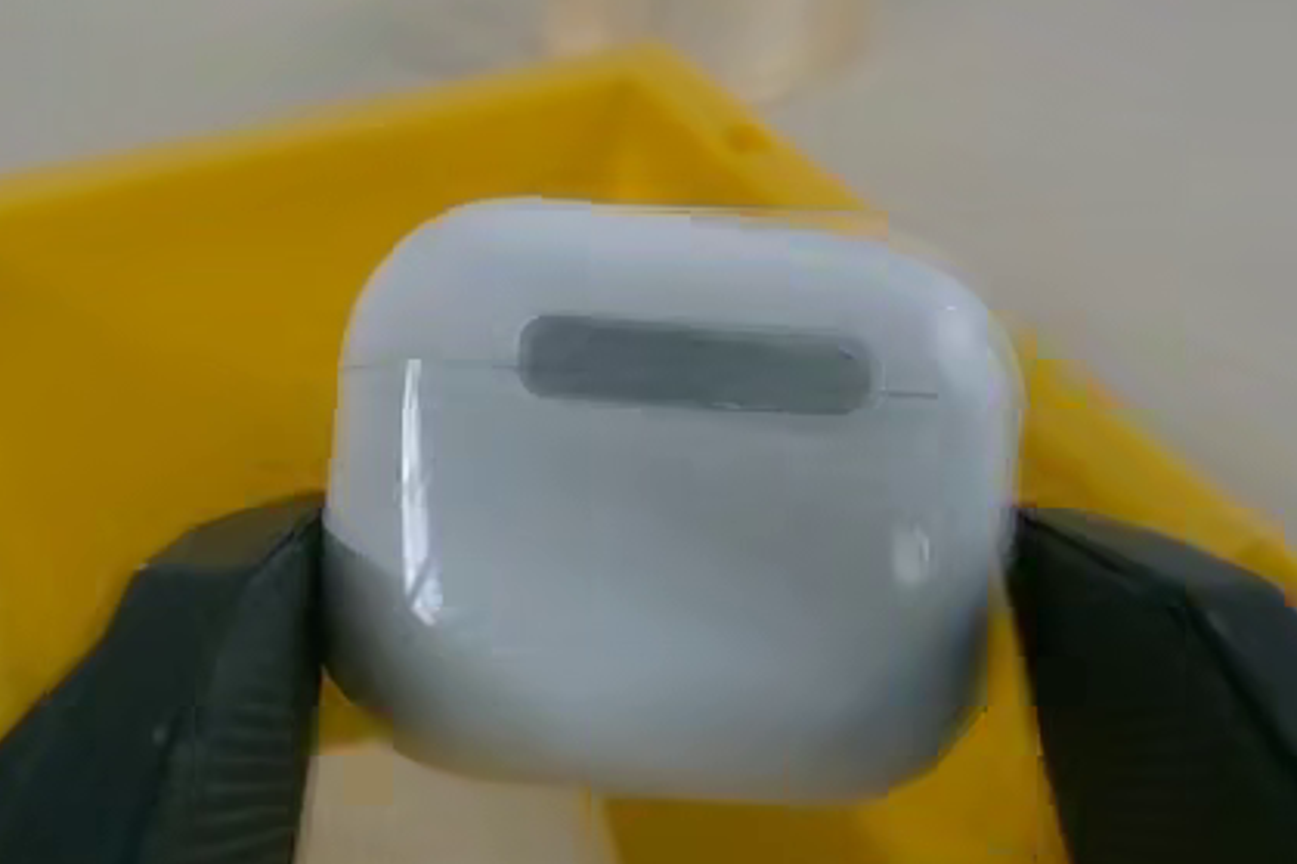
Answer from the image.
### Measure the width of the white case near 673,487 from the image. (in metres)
~0.052 metres.

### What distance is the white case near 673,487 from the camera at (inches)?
~3.5 inches.

